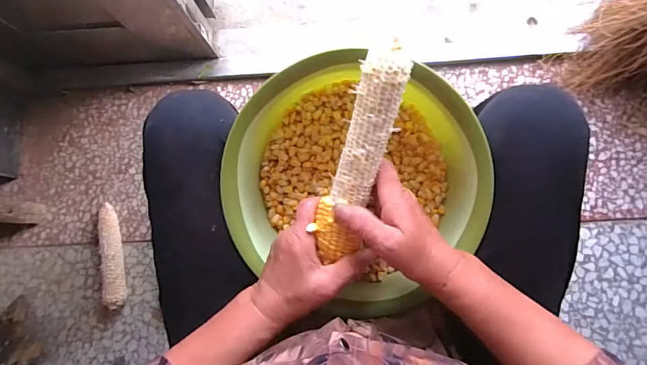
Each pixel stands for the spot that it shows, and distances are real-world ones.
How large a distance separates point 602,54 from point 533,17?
0.177 metres

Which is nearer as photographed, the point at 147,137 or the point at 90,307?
the point at 147,137

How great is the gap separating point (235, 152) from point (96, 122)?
0.655 m

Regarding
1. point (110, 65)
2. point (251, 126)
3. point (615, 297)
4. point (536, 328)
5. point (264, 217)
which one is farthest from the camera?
point (110, 65)

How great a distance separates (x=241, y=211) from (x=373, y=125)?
17.2 cm

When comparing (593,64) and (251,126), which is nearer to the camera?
(251,126)

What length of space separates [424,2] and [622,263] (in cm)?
67.8

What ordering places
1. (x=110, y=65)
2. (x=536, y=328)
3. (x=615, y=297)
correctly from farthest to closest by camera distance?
(x=110, y=65)
(x=615, y=297)
(x=536, y=328)

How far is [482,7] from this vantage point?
2.883ft

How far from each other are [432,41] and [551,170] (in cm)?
58.5

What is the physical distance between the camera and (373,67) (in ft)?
1.089

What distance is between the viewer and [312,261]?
0.364 meters

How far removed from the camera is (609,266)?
30.41 inches

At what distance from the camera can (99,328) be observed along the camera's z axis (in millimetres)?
813

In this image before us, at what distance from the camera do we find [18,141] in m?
0.902

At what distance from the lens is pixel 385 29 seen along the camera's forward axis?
0.871 m

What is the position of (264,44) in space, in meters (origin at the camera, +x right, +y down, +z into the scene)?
(-0.136, -0.319, 0.905)

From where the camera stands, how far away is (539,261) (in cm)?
37.3

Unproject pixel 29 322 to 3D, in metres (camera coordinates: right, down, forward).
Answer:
(-0.621, 0.297, 0.826)

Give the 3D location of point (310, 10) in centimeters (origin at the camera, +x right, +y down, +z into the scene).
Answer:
(-3.0, -39.8, 90.5)

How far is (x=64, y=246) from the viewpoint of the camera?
0.858 meters

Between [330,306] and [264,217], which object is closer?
[330,306]

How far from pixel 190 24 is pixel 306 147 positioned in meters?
0.447
